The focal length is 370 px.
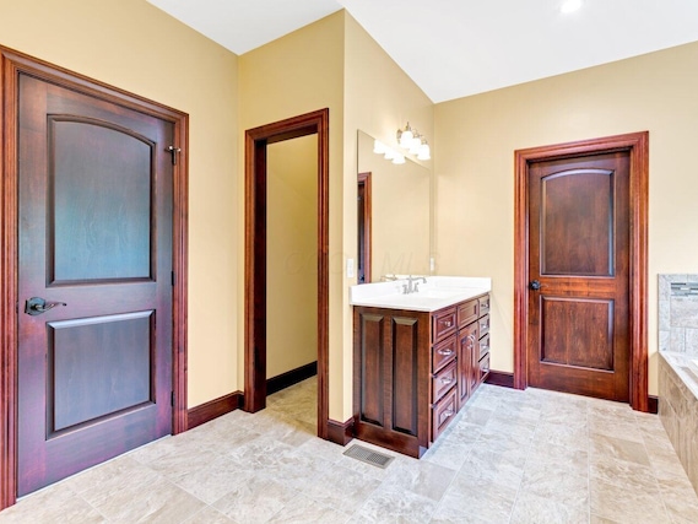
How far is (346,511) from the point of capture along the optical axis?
1.71 m

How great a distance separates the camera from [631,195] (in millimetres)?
2841

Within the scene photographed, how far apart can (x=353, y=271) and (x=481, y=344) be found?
1434 millimetres

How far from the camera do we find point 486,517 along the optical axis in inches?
65.3

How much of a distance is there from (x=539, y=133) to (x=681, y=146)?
0.99 meters

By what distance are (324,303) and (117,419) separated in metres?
1.37

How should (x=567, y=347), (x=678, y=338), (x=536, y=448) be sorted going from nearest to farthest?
(x=536, y=448), (x=678, y=338), (x=567, y=347)

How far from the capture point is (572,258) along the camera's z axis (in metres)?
3.12

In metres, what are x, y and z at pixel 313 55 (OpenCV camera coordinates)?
(-0.23, -1.38, 2.47)

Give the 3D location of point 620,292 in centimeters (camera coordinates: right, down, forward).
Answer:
(222, 25, 293)

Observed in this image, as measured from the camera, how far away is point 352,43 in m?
2.40

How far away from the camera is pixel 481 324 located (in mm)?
3105

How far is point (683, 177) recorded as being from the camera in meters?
2.62

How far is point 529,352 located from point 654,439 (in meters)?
1.08

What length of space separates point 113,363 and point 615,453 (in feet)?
9.94

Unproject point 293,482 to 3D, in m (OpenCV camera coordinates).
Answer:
(-0.29, 1.16, 1.94)

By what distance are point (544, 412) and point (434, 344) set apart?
132cm

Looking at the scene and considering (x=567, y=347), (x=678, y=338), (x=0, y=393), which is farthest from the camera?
(x=567, y=347)

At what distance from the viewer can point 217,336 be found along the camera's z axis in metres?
2.74

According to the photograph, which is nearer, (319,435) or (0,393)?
(0,393)

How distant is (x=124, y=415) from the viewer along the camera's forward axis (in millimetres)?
2224

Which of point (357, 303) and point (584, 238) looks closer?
point (357, 303)
